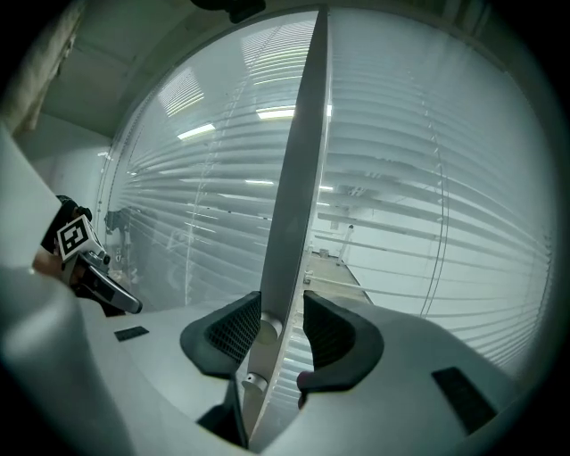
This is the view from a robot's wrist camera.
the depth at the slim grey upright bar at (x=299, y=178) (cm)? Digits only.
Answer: 13.0
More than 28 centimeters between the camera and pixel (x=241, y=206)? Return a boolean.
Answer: False
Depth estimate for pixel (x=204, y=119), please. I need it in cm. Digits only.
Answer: 20.7
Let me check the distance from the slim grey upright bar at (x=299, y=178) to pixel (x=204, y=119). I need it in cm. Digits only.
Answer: 26.4
